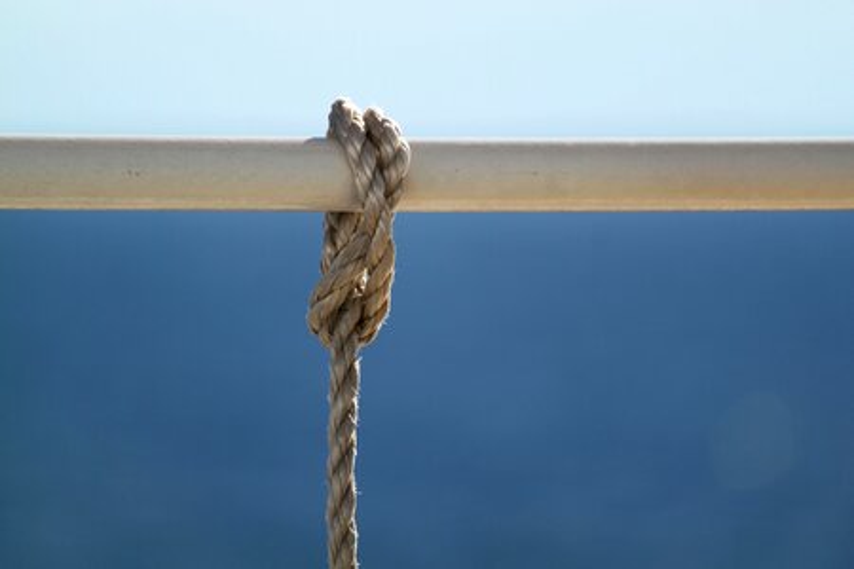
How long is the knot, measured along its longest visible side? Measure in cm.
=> 12.3
